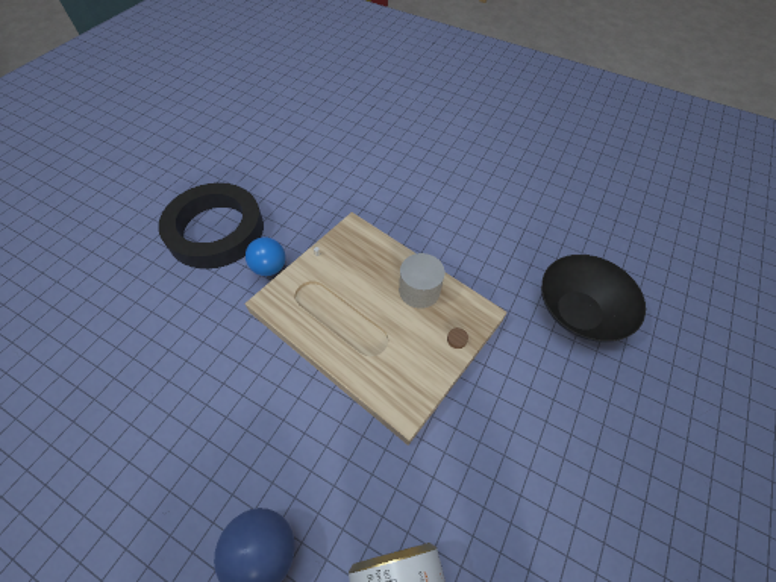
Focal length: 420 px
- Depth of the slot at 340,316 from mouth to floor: 0.6 centimeters
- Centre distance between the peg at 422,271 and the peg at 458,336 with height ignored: 6.7 centimeters
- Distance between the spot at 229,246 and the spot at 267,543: 29.9 centimeters
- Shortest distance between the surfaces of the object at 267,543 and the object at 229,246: 26.3 centimeters
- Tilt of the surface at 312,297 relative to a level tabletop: 0°
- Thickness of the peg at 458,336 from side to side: 2.0 centimeters
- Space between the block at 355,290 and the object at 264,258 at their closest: 0.6 centimeters
